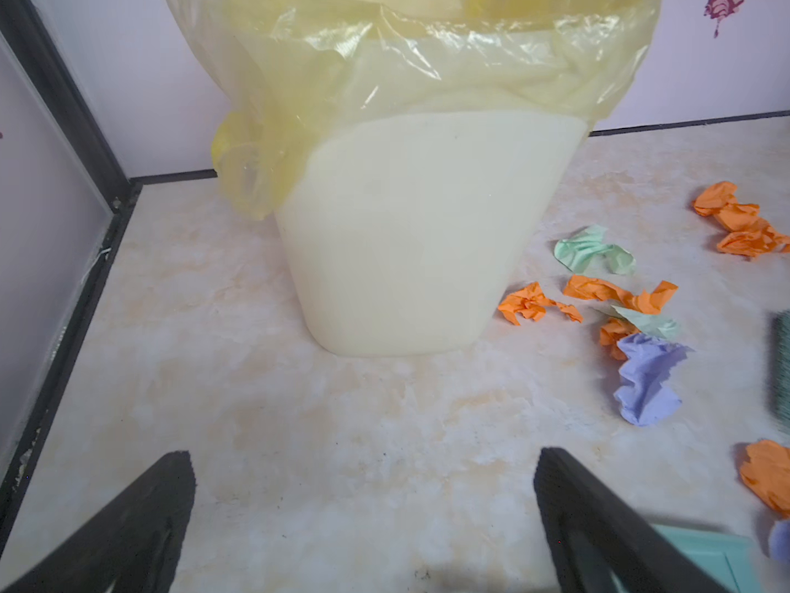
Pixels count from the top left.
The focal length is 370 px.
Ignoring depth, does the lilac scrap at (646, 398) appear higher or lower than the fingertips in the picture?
higher
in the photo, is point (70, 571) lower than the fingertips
yes
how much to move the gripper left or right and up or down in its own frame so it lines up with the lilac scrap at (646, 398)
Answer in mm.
right 242 and down 145
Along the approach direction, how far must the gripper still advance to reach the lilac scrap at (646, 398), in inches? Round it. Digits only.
6
